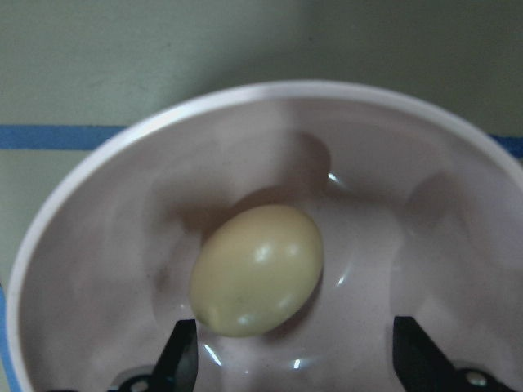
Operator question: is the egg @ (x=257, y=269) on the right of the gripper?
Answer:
No
